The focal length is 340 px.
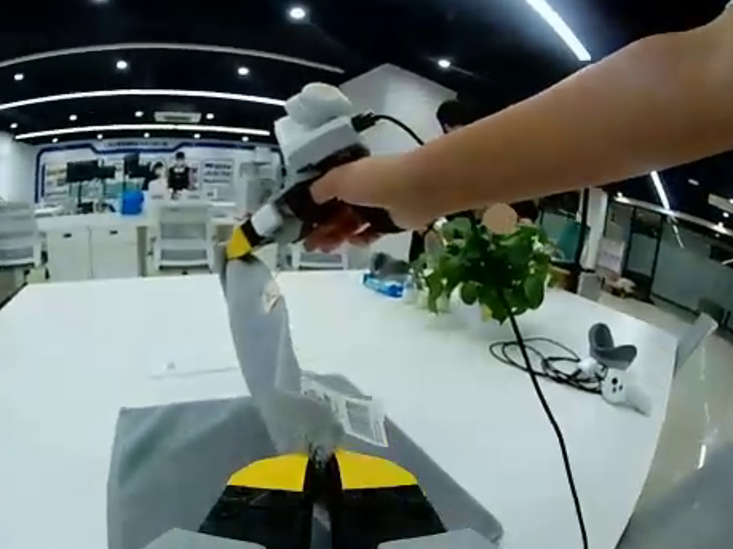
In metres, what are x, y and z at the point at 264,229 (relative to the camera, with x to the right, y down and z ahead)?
(-0.096, -0.044, 0.310)

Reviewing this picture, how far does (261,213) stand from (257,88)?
556.8 cm

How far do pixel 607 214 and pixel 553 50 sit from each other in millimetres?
4240

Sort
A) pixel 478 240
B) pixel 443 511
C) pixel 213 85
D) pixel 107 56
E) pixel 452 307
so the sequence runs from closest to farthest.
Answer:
pixel 443 511 → pixel 478 240 → pixel 452 307 → pixel 107 56 → pixel 213 85

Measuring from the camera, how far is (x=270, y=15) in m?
2.585

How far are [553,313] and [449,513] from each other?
3.681ft

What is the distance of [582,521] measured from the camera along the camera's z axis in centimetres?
26.0

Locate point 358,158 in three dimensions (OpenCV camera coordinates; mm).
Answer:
(-6, -106, 297)

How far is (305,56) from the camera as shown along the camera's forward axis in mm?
3559

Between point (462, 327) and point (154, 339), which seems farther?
point (462, 327)

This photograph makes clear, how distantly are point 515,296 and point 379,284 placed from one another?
482mm

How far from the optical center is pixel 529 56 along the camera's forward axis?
8.958ft

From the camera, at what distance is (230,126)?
5.775m

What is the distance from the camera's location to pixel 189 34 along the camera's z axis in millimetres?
2698

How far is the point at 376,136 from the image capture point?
3726 millimetres

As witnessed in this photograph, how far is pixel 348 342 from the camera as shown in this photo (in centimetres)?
69.9

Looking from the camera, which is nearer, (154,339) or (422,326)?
(154,339)
